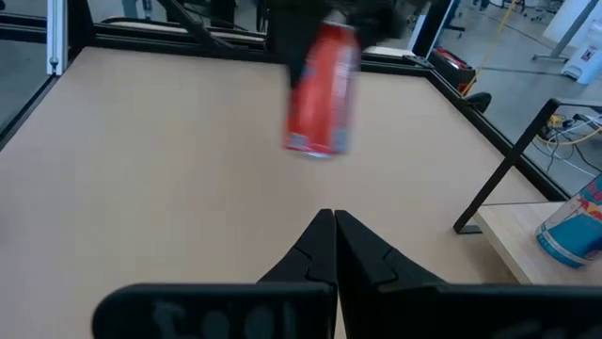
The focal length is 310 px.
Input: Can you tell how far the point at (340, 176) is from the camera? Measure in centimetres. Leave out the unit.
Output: 41.2
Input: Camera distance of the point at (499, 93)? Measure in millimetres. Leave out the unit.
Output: 3055
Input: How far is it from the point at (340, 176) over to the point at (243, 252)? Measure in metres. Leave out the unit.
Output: 0.177
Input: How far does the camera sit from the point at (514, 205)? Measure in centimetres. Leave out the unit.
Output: 36.5
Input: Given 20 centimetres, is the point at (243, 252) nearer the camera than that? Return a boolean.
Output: False
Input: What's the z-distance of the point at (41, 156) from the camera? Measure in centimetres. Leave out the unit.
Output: 33.9
